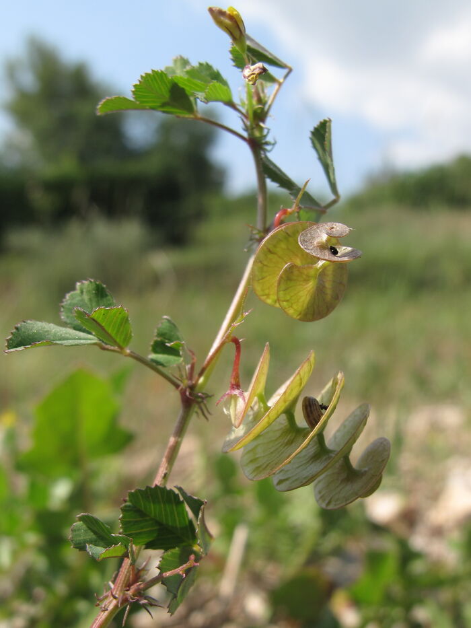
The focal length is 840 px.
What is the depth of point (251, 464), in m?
0.111
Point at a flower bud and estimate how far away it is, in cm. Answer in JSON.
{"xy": [231, 25], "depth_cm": 11.8}
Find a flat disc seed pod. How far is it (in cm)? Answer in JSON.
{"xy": [300, 272], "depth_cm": 11.0}
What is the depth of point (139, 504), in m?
0.118
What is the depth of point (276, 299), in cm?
11.0
